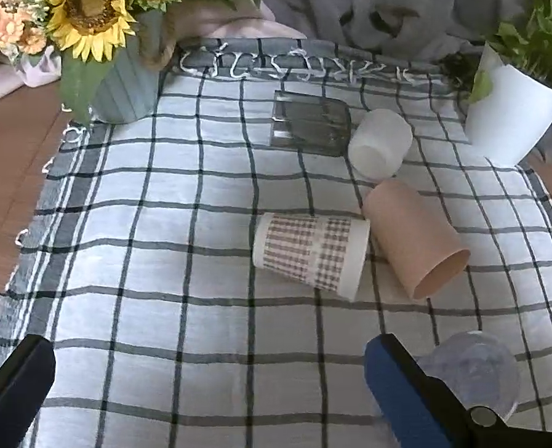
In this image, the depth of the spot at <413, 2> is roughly 449mm.
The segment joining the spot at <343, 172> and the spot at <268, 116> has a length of 133mm.
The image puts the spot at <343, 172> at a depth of 446mm.
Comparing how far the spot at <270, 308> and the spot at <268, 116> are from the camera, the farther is the spot at <268, 116>.
